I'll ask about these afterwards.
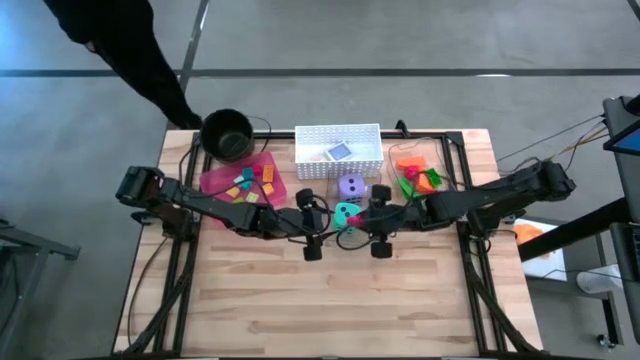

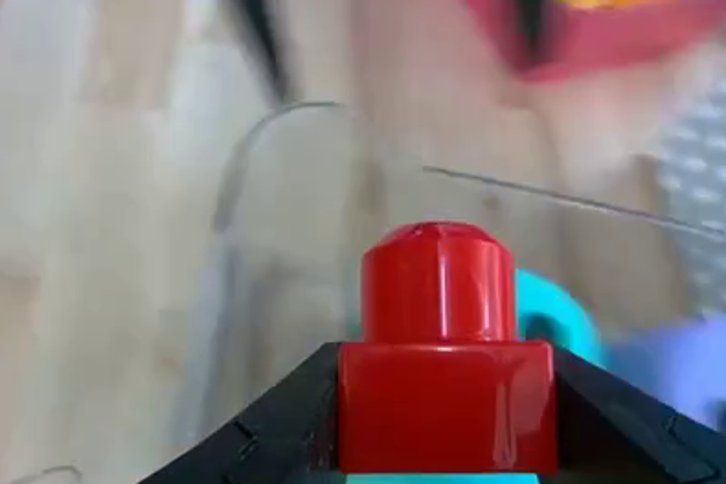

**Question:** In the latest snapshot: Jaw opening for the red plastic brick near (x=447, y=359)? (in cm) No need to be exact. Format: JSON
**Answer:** {"result_cm": 3}

